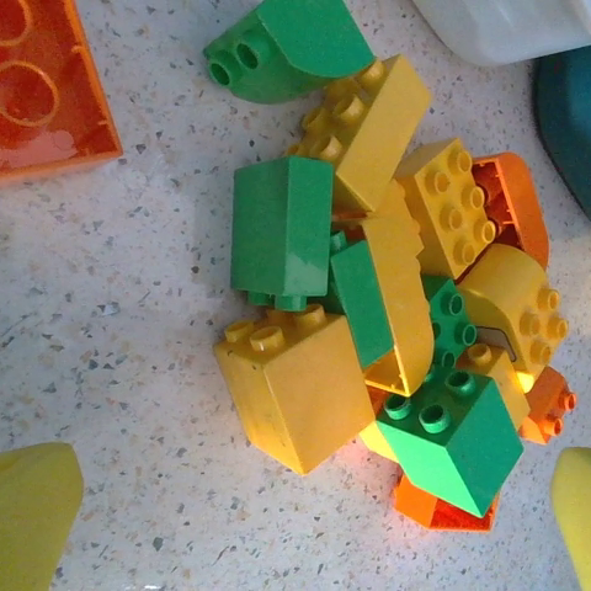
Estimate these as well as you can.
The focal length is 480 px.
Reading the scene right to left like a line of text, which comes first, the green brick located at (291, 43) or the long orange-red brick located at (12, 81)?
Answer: The green brick
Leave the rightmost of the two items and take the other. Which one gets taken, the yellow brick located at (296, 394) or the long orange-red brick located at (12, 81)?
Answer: The long orange-red brick
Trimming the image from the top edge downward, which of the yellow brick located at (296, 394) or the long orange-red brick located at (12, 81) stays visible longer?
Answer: The yellow brick
